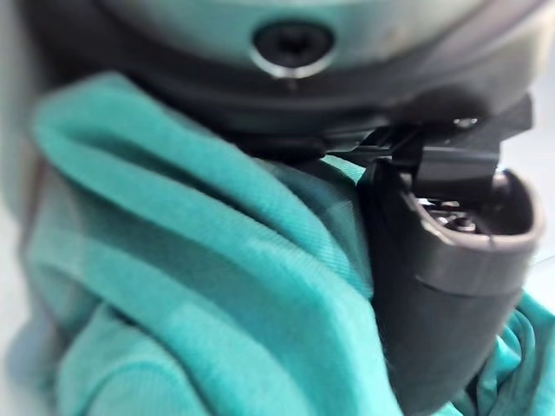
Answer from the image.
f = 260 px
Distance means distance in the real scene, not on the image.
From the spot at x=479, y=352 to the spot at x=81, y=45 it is 0.105 m.
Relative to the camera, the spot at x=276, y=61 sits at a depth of 0.044 m.
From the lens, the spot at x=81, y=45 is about 0.046 m away.
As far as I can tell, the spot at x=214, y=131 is 0.060 m from the camera.
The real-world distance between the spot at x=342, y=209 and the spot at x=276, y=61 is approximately 0.038 m.
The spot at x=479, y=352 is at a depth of 0.060 m.
